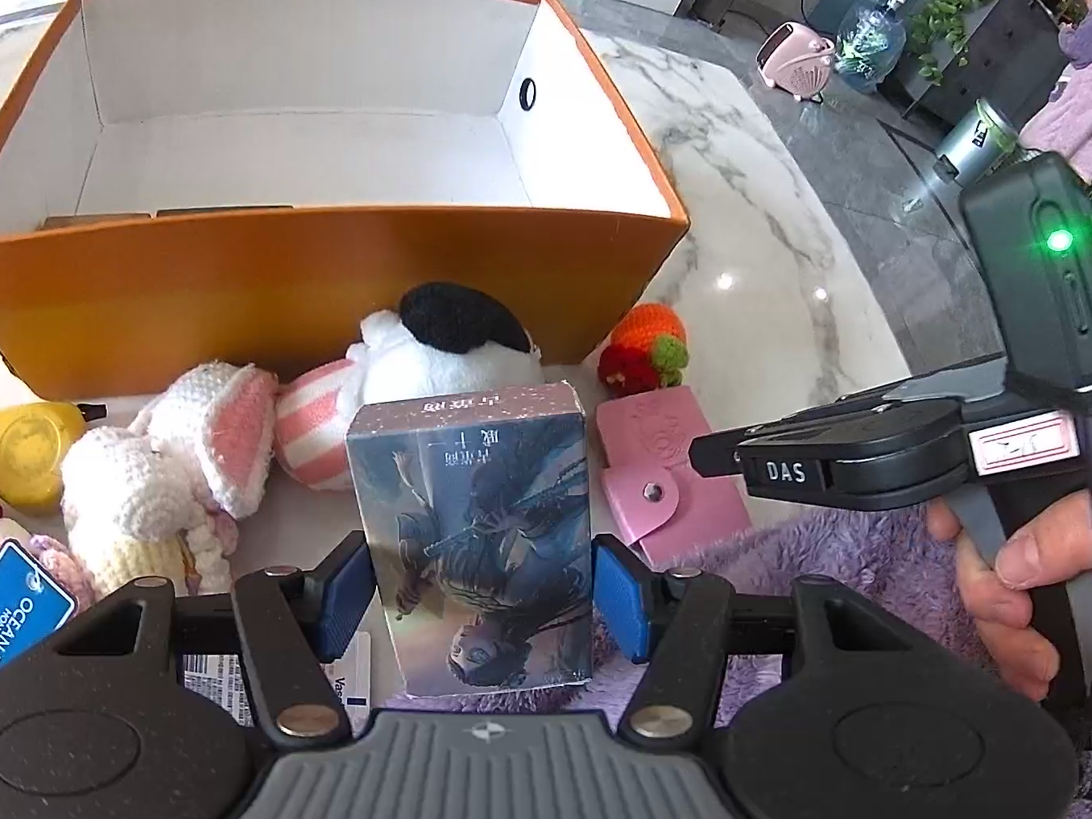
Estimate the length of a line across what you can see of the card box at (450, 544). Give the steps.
Real size ~ 4.7 cm
Endpoints: (370, 549), (590, 536)
Size in pixels = sqrt((590 - 370)**2 + (549 - 536)**2) = 220 px
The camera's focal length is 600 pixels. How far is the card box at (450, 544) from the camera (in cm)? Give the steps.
Depth = focal length * real size / size in pixels = 600 * 4.7 / 220 = 12.8 cm
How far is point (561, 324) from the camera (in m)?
0.242
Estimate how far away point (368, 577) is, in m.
0.127
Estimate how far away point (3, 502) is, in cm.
18.9
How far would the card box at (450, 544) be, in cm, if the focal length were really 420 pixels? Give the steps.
Depth = focal length * real size / size in pixels = 420 * 4.7 / 220 = 9.0 cm
